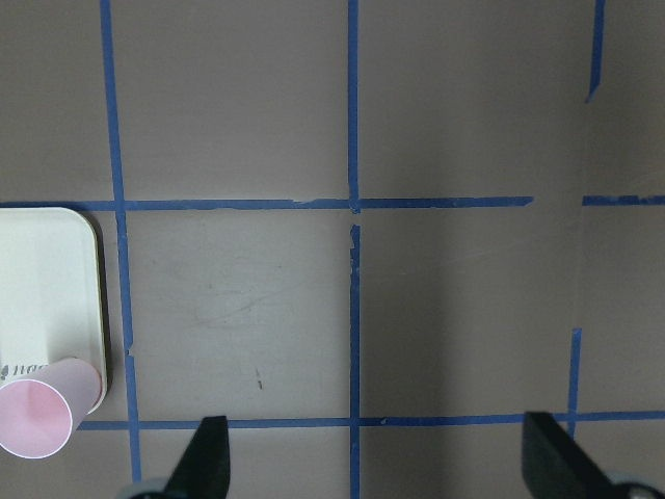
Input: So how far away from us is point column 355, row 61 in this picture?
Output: That's 0.473 meters.
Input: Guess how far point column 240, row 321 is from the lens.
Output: The camera is 0.514 meters from point column 240, row 321.
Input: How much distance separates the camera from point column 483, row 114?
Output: It's about 0.485 meters away.
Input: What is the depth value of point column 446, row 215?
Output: Roughly 0.501 meters.
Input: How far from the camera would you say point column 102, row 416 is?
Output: About 0.527 meters from the camera.
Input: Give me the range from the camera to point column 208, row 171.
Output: Its depth is about 0.488 meters.
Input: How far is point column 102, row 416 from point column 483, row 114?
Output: Roughly 0.513 meters.
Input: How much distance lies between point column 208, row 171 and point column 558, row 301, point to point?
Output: They're about 0.391 meters apart.
